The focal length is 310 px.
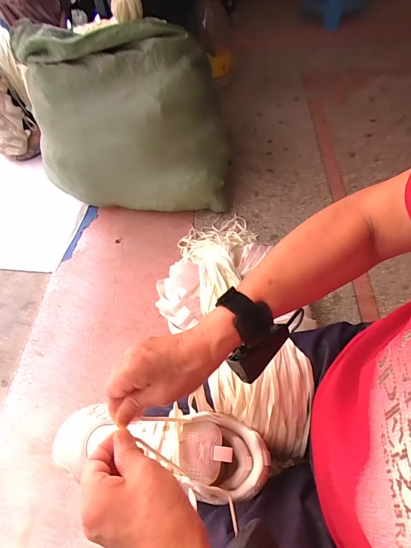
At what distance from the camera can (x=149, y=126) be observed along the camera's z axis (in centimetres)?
97.1

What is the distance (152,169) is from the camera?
3.384 feet

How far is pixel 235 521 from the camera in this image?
1.110 ft

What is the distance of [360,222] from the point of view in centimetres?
27.2

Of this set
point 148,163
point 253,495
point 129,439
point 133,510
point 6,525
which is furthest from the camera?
point 148,163

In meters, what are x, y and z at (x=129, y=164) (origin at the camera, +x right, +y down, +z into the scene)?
(-0.251, -0.364, 1.015)

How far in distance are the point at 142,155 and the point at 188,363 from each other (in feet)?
2.90

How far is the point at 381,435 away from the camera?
21.0cm

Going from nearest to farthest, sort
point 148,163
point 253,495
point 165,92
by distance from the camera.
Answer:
1. point 253,495
2. point 165,92
3. point 148,163

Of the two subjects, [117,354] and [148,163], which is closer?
[117,354]

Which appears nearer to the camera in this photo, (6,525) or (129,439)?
(129,439)

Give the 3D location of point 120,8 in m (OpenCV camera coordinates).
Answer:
(-0.235, -0.734, 0.858)

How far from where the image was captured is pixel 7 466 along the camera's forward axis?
0.77 m

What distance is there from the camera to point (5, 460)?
30.68 inches

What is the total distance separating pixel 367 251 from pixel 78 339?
895 mm

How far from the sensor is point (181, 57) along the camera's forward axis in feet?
3.04

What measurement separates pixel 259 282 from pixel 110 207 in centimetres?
107.2

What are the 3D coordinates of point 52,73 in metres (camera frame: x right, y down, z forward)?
(-0.448, -0.587, 0.898)

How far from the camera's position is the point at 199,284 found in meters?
0.81

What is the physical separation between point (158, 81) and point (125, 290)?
639 millimetres

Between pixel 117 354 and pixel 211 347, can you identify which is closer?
pixel 211 347

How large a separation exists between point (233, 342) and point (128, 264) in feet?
2.89

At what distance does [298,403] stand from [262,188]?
1.04 m
